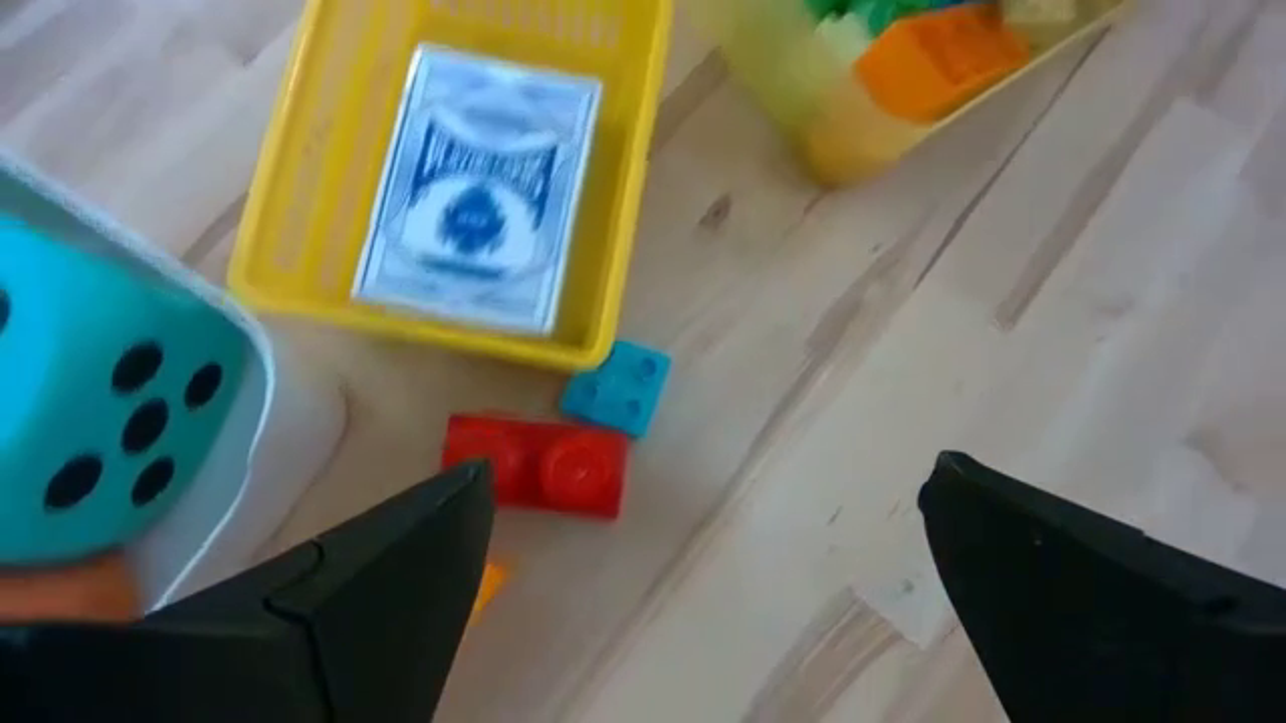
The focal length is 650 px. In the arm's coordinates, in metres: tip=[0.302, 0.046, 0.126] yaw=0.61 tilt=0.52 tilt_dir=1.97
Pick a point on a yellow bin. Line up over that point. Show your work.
Yellow bin: pixel (453, 330)
Where the gripper would land: (633, 476)
Offset right in the picture ≈ -0.059 m
Offset up in the picture ≈ 0.043 m
Picture right, in the arm's axes = (cos(yaw), sin(yaw)) = (cos(0.61), sin(0.61)) = (0.820, 0.573)
Picture up, in the arm's axes = (-sin(yaw), cos(yaw)) = (-0.573, 0.820)
Move = offset right × picture right + offset up × picture up = -0.059 × (0.820, 0.573) + 0.043 × (-0.573, 0.820) = (-0.073, 0.001) m
Goal = tip + move = (0.302, 0.046) + (-0.073, 0.001) = (0.229, 0.047) m
Length of the move = √((-0.073)² + 0.001²) = 0.073 m
Lined up to begin with (within 0.02 m)? 0.073 ≥ 0.02, so no
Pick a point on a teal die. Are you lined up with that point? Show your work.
Teal die: pixel (101, 382)
Where the gripper would land: (633, 476)
Offset right in the picture ≈ -0.144 m
Offset up in the picture ≈ 0.025 m
Picture right, in the arm's axes = (cos(yaw), sin(yaw)) = (cos(0.61), sin(0.61)) = (0.820, 0.573)
Picture up, in the arm's axes = (-sin(yaw), cos(yaw)) = (-0.573, 0.820)
Move = offset right × picture right + offset up × picture up = -0.144 × (0.820, 0.573) + 0.025 × (-0.573, 0.820) = (-0.132, -0.062) m
Goal = tip + move = (0.302, 0.046) + (-0.132, -0.062) = (0.170, -0.016) m
Length of the move = √((-0.132)² + (-0.062)²) = 0.146 m
Lined up (within 0.02 m)? 0.146 ≥ 0.02, so no
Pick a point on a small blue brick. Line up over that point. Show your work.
Small blue brick: pixel (615, 388)
Where the gripper would land: (633, 476)
Offset right in the picture ≈ -0.008 m
Offset up in the picture ≈ 0.031 m
Picture right, in the arm's axes = (cos(yaw), sin(yaw)) = (cos(0.61), sin(0.61)) = (0.820, 0.573)
Picture up, in the arm's axes = (-sin(yaw), cos(yaw)) = (-0.573, 0.820)
Move = offset right × picture right + offset up × picture up = -0.008 × (0.820, 0.573) + 0.031 × (-0.573, 0.820) = (-0.024, 0.021) m
Goal = tip + move = (0.302, 0.046) + (-0.024, 0.021) = (0.278, 0.067) m
Length of the move = √((-0.024)² + 0.021²) = 0.032 m
Lined up to begin with (within 0.02 m)? 0.032 ≥ 0.02, so no
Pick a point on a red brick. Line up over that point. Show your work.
Red brick: pixel (537, 466)
Where the gripper would land: (633, 476)
Offset right in the picture ≈ -0.034 m
Offset up in the picture ≈ 0.003 m
Picture right, in the arm's axes = (cos(yaw), sin(yaw)) = (cos(0.61), sin(0.61)) = (0.820, 0.573)
Picture up, in the arm's axes = (-sin(yaw), cos(yaw)) = (-0.573, 0.820)
Move = offset right × picture right + offset up × picture up = -0.034 × (0.820, 0.573) + 0.003 × (-0.573, 0.820) = (-0.030, -0.017) m
Goal = tip + move = (0.302, 0.046) + (-0.030, -0.017) = (0.272, 0.029) m
Length of the move = √((-0.030)² + (-0.017)²) = 0.034 m
Lined up to begin with (within 0.02 m)? 0.034 ≥ 0.02, so no
